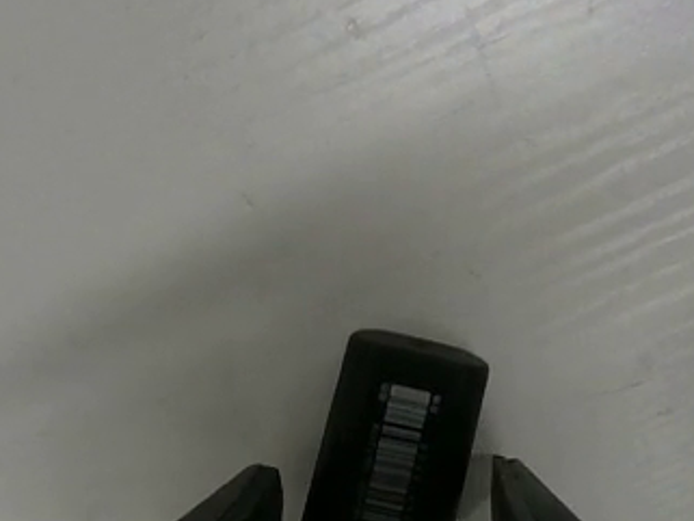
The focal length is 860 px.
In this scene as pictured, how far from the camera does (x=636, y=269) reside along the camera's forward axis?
143 millimetres

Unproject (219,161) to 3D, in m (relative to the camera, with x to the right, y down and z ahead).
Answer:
(-0.021, -0.016, 0.148)

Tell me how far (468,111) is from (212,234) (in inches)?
1.88

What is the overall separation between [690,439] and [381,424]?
57 mm

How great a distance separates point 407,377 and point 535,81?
0.052 m

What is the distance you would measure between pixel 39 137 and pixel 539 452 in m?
0.102

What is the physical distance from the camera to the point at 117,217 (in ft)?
0.497

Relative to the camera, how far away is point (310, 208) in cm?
14.8

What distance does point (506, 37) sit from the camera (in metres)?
0.139

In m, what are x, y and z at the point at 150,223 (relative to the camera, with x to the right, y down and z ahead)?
(-0.033, -0.006, 0.151)

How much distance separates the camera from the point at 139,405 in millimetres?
157

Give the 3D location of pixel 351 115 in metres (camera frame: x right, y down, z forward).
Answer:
(0.001, -0.023, 0.144)

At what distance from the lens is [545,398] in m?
0.149

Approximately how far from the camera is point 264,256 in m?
0.150

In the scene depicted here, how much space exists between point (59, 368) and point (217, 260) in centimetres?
3.6

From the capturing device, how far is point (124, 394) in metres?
0.157

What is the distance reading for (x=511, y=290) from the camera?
0.146 meters

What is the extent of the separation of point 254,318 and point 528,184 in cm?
5.2
